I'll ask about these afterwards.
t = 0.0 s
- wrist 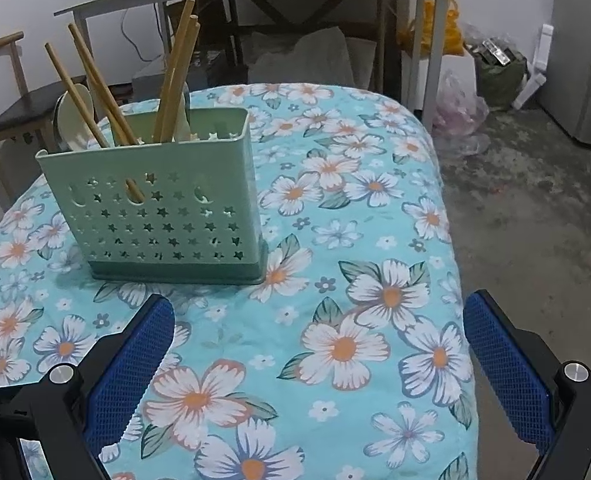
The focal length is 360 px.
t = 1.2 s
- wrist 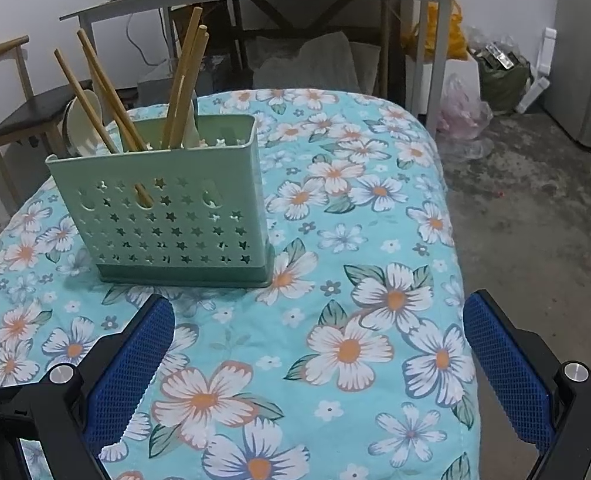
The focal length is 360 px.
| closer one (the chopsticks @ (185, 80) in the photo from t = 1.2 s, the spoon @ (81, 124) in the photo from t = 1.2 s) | chopsticks |
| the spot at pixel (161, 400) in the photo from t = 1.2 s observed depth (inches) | 9.4 |
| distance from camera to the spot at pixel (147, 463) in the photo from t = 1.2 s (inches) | 7.9 |
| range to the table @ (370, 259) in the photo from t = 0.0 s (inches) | 12.4 |
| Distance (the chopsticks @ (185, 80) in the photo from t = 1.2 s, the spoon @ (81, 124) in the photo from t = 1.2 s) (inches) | 6.0 |
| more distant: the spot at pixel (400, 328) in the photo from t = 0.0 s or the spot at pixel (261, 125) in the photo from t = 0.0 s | spot at pixel (261, 125) in the photo from t = 0.0 s |
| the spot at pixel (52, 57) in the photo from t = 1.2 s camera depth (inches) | 48.5 |
